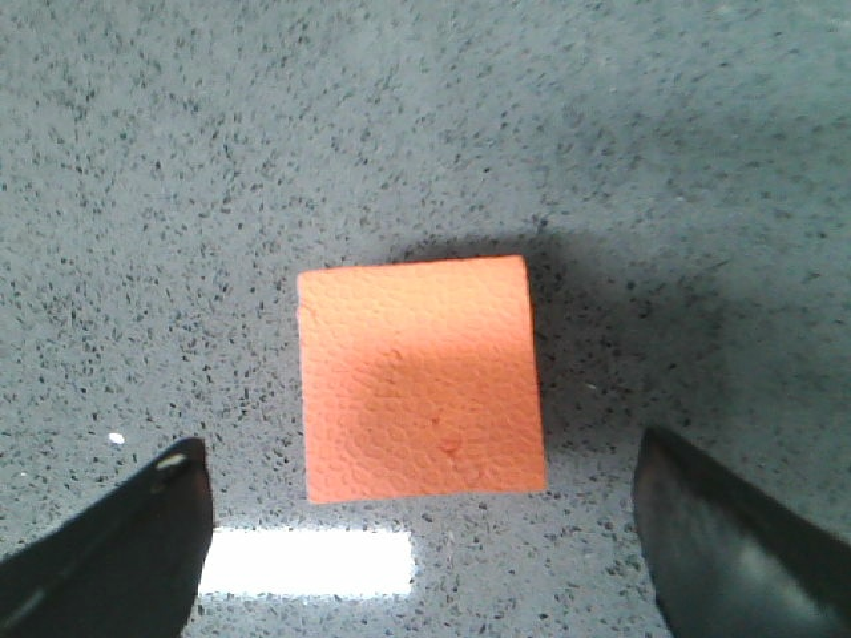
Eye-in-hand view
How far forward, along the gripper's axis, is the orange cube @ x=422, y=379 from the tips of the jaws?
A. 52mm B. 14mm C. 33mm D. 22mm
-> A
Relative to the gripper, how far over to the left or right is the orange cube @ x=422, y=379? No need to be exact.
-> left by 3mm
